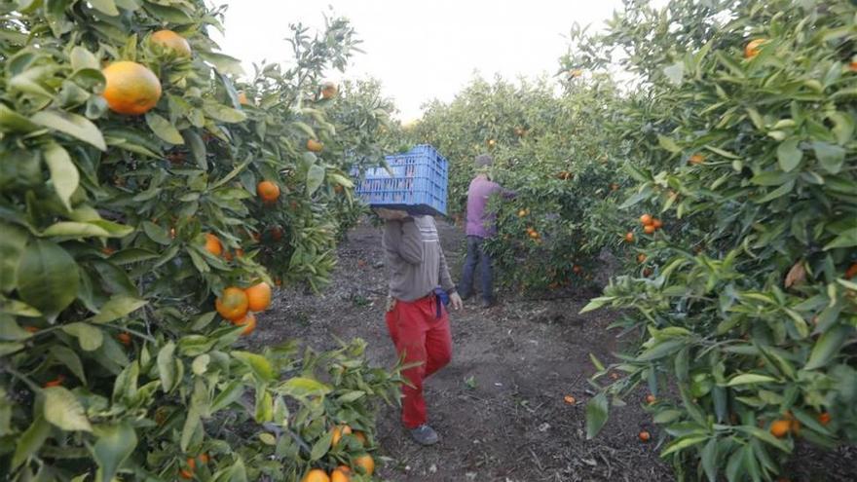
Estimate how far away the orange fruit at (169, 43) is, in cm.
107.5
